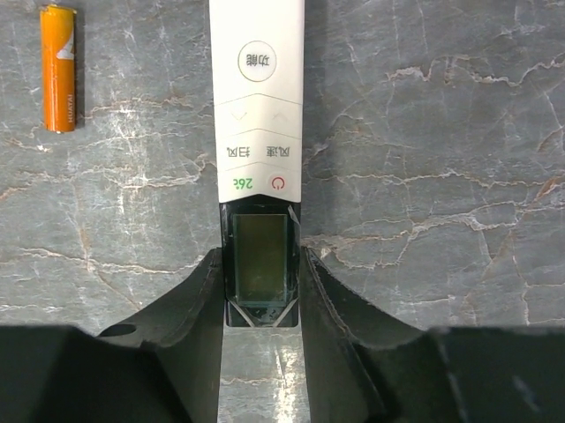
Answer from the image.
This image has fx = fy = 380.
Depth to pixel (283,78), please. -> 119 mm
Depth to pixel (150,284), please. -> 169 mm
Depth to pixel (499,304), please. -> 177 mm
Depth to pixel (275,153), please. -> 126 mm
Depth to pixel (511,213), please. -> 163 mm
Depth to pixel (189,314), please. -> 82 mm
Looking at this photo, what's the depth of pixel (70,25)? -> 130 mm
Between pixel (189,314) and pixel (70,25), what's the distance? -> 113 mm
